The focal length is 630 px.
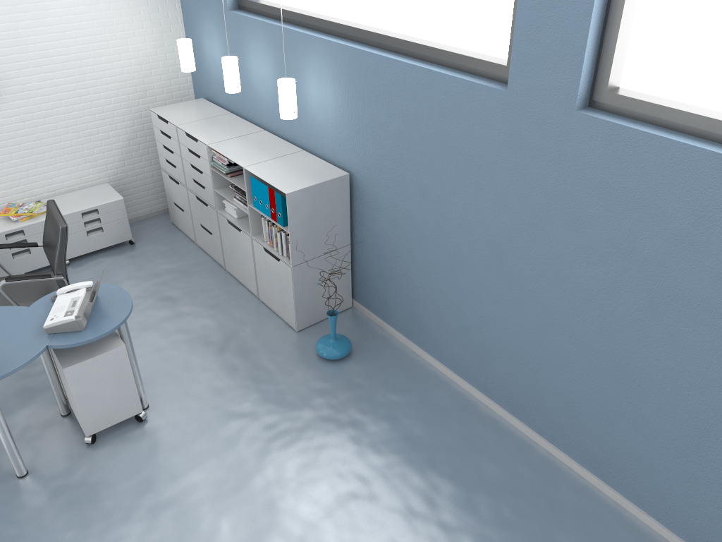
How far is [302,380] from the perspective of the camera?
4264 millimetres

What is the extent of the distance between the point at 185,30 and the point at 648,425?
5053mm

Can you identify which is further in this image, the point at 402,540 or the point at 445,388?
the point at 445,388

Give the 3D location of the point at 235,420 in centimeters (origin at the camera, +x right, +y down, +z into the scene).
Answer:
(-80, 95, 396)

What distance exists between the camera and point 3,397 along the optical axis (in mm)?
4148

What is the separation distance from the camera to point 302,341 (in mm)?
4631

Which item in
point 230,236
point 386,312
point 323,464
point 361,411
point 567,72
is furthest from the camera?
point 230,236

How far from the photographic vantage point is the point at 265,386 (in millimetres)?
4221

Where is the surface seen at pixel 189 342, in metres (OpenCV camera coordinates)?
(-1.27, 0.53, 4.62)

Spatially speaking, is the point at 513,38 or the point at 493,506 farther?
the point at 493,506

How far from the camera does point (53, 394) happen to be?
12.8ft

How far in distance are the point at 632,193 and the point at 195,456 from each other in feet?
9.12

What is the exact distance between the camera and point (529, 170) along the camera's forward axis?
3150 millimetres

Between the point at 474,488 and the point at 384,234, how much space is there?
5.76 ft

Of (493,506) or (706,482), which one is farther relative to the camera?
(493,506)

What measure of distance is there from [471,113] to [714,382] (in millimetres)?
1740

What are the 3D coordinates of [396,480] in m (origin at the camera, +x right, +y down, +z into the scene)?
(0.20, 1.19, 3.56)

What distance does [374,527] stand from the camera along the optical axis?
330 cm

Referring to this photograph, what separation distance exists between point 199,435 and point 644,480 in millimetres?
2535

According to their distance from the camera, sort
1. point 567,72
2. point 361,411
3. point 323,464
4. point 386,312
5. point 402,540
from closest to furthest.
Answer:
point 567,72
point 402,540
point 323,464
point 361,411
point 386,312

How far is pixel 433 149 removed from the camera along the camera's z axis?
12.0ft

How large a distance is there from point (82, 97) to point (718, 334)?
5.19 m

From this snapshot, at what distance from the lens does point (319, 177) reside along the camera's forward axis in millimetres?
4321
